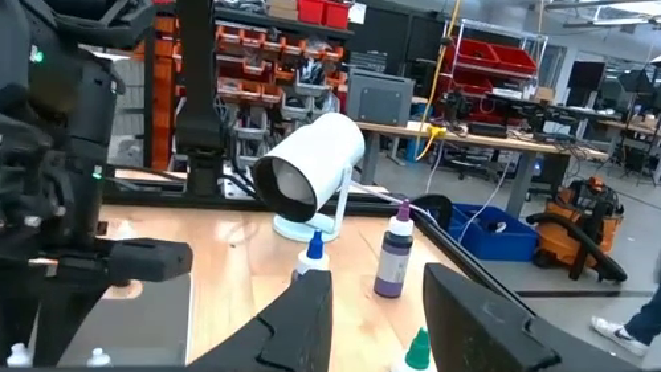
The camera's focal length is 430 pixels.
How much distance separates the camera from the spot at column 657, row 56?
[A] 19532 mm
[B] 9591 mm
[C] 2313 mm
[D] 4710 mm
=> D
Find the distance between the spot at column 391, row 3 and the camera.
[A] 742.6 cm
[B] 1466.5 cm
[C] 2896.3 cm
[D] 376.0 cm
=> D
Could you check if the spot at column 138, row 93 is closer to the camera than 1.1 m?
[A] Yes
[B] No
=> B
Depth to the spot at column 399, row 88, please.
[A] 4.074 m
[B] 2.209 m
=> B
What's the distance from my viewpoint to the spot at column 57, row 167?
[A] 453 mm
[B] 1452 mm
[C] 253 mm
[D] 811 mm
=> C
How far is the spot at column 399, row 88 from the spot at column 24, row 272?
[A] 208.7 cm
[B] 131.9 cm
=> A
